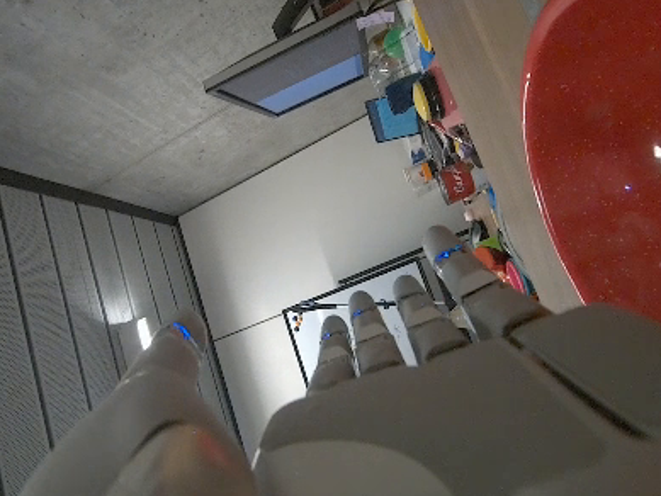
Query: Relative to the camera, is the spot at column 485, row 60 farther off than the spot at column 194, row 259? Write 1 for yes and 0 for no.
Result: 0
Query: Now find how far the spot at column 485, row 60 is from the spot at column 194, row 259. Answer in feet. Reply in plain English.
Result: Roughly 8.1ft in a straight line.
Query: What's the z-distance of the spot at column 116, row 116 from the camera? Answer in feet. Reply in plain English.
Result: 4.9ft, roughly.
